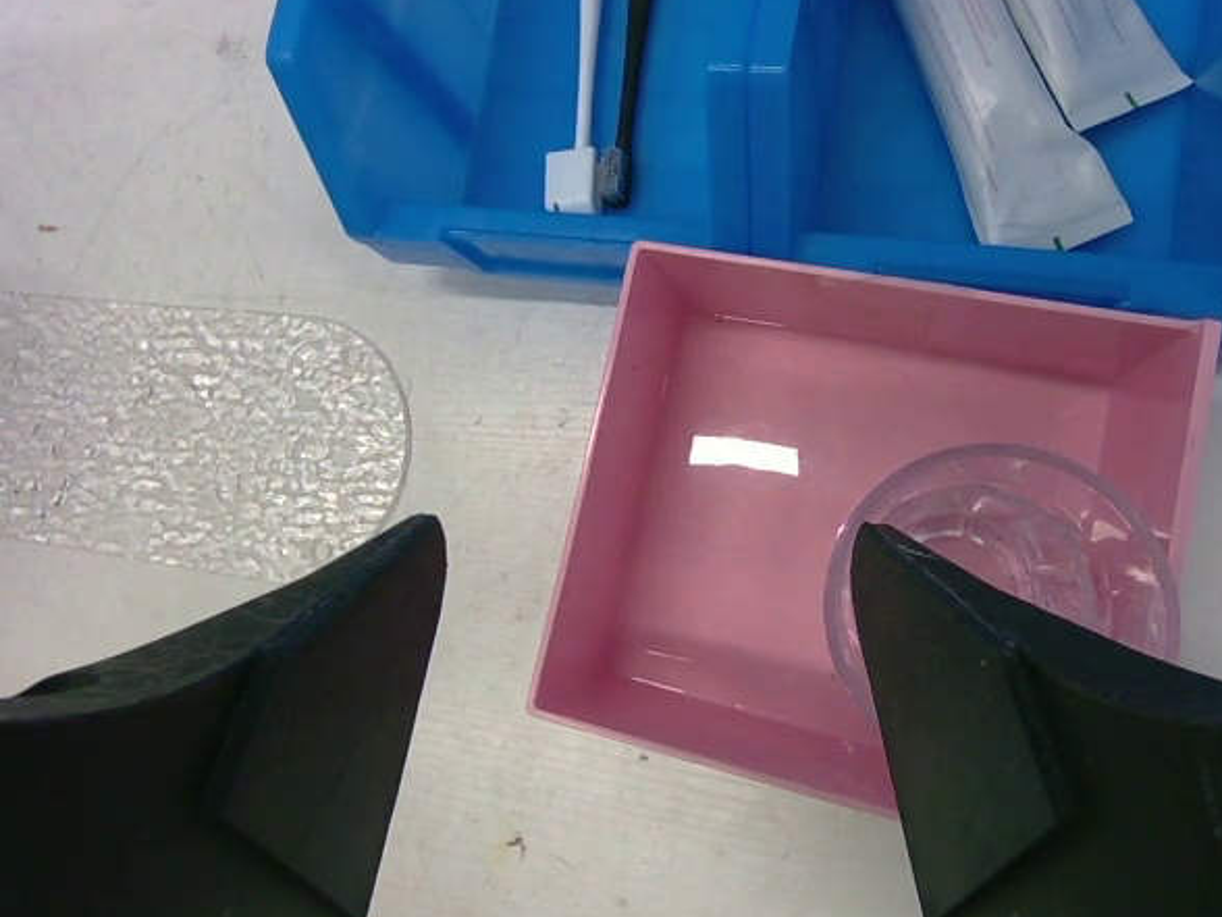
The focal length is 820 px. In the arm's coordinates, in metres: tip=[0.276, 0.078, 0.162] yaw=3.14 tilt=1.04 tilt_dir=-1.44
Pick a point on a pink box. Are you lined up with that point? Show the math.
Pink box: at (915, 358)
Spot straight below the gripper: (750, 556)
Error right in the image ≈ 0.062 m
Error up in the image ≈ 0.071 m
Image right, in the arm's axes = (cos(yaw), sin(yaw)) = (cos(3.14), sin(3.14)) = (-1.000, 0.002)
Image up, in the arm's axes = (-sin(yaw), cos(yaw)) = (-0.002, -1.000)
Move = error right × image right + error up × image up = 0.062 × (-1.000, 0.002) + 0.071 × (-0.002, -1.000) = (-0.062, -0.071) m
Target = tip + move = (0.276, 0.078) + (-0.062, -0.071) = (0.214, 0.007) m
Length of the move = √((-0.062)² + (-0.071)²) = 0.094 m
Lined up (within 0.02 m)? 0.094 ≥ 0.02, so no
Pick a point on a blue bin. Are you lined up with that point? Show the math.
Blue bin: at (397, 111)
Spot straight below the gripper: (750, 556)
Error right in the image ≈ -0.120 m
Error up in the image ≈ 0.162 m
Image right, in the arm's axes = (cos(yaw), sin(yaw)) = (cos(3.14), sin(3.14)) = (-1.000, 0.002)
Image up, in the arm's axes = (-sin(yaw), cos(yaw)) = (-0.002, -1.000)
Move = error right × image right + error up × image up = -0.120 × (-1.000, 0.002) + 0.162 × (-0.002, -1.000) = (0.120, -0.162) m
Target = tip + move = (0.276, 0.078) + (0.120, -0.162) = (0.396, -0.084) m
Length of the move = √(0.120² + (-0.162)²) = 0.202 m
Lined up (within 0.02 m)? 0.202 ≥ 0.02, so no
